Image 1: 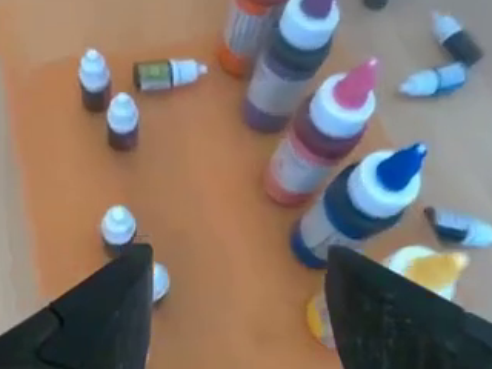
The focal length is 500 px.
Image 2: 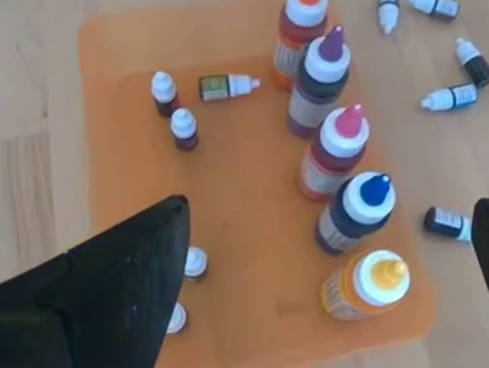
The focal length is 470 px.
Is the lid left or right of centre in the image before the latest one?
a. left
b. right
a
